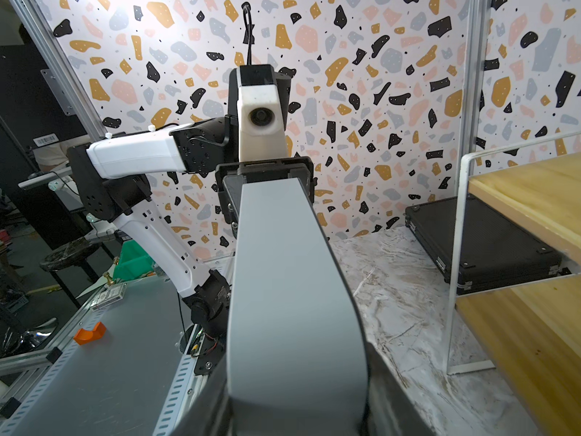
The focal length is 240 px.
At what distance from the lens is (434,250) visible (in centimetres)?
59.0

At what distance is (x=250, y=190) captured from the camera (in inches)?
5.83

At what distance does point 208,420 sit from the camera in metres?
0.062

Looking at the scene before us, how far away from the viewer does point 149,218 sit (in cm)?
47.2

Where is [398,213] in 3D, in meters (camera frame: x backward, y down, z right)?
(-0.828, -0.016, 0.378)

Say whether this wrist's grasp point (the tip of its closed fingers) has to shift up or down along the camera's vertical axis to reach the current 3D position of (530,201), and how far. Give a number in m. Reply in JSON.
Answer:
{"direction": "up", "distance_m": 0.063}

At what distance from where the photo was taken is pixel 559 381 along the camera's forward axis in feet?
0.759

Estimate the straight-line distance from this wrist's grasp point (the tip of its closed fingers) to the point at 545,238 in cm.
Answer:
20.6

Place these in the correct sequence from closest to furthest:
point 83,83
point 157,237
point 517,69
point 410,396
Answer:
1. point 410,396
2. point 157,237
3. point 517,69
4. point 83,83

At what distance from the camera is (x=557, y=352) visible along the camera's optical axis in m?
0.251

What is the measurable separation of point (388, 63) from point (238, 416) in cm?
77.3

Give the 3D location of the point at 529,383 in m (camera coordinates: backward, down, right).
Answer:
(-0.238, 0.158, 0.245)

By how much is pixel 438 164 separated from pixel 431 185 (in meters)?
0.068

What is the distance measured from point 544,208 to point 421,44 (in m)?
0.610

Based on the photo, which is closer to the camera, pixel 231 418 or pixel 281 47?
pixel 231 418

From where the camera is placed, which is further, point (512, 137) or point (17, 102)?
point (17, 102)

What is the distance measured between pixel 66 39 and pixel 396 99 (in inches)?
34.19

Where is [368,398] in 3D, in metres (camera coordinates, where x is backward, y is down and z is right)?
(-0.071, 0.050, 0.023)

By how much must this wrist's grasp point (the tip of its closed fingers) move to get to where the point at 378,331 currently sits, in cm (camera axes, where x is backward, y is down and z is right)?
(-40.9, 17.1, 18.1)

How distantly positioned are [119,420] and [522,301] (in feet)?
2.356

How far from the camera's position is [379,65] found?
0.644 m

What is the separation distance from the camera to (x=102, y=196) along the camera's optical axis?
422 mm

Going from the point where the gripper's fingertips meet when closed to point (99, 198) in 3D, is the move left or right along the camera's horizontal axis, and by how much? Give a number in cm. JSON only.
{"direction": "left", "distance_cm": 32.4}

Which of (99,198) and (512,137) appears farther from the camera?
(512,137)

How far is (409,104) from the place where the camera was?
68.1 cm

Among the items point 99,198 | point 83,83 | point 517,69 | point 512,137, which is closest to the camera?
point 99,198

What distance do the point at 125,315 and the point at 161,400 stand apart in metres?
0.346
